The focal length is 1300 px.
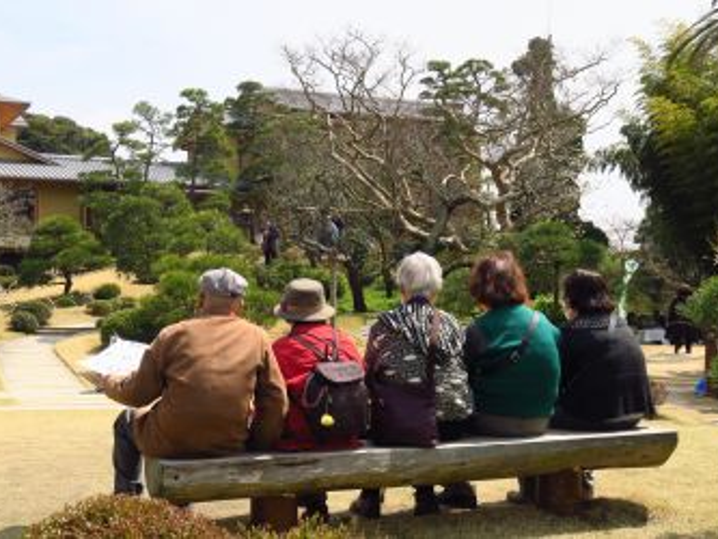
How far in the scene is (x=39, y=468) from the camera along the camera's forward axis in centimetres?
515

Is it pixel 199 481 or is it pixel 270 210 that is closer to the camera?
pixel 199 481

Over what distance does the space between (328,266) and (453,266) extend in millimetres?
2203

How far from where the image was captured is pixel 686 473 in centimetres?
512

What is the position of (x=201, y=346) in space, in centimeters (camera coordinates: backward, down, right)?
(-334, 20, -41)

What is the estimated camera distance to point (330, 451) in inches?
139

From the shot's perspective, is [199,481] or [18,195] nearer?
[199,481]

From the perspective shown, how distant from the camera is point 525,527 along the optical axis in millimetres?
3974

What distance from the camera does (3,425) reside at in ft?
22.3

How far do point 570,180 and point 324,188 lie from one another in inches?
132

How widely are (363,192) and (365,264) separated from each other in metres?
1.01

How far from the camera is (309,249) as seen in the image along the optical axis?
1784cm

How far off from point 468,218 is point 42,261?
5913mm

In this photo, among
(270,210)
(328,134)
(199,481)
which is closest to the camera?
(199,481)

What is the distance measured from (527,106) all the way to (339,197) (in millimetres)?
2791

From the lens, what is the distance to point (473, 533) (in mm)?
3897

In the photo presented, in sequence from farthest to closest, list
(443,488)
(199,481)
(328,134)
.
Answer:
(328,134) > (443,488) > (199,481)

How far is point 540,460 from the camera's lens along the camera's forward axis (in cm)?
386

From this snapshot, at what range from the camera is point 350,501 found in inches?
173

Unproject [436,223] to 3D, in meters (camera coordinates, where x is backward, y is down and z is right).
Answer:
(-15.97, -0.57, 0.95)

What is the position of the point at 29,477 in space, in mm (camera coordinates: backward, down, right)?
(-4931, 804, -1272)

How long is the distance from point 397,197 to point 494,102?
1849mm

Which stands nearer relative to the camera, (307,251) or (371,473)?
(371,473)
